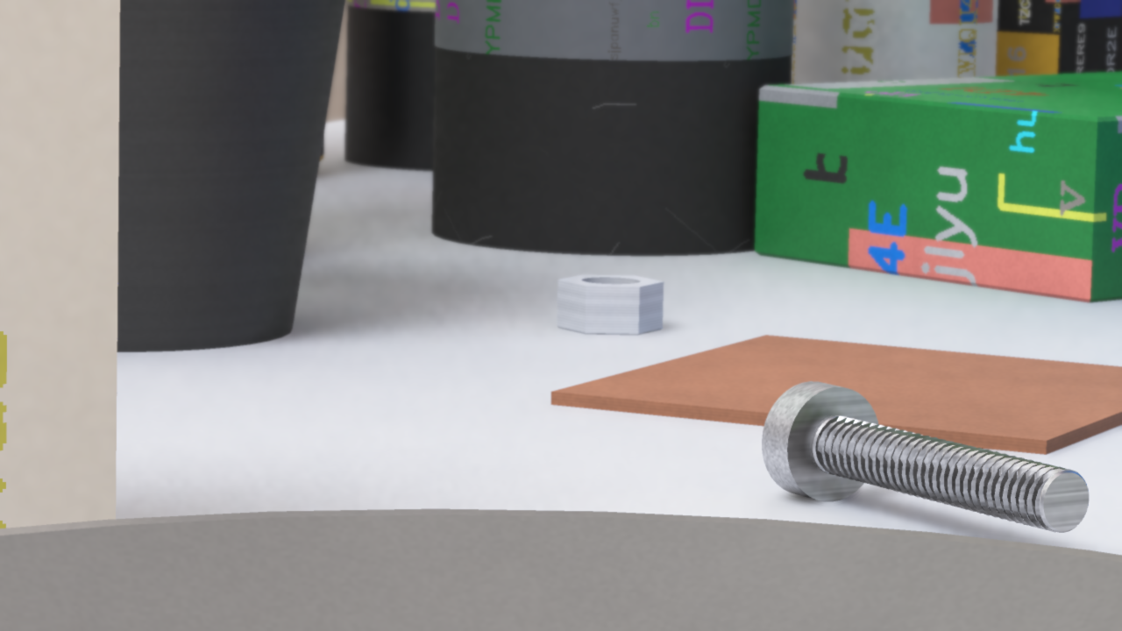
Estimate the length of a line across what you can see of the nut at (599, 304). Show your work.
Real size ≈ 1.8 cm
Endpoints: (558, 304), (663, 306)
Apparent size = √((663 − 558)² + (306 − 304)²) = 105 px
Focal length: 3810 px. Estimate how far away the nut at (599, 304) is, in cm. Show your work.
Depth = focal length × real size / apparent size = 3810 × 1.8 / 105 = 65.3 cm
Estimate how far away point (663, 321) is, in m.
0.678
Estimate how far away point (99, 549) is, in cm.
33.6
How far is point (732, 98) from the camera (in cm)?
78.3
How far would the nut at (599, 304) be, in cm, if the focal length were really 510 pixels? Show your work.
Depth = focal length × real size / apparent size = 510 × 1.8 / 105 = 8.7 cm
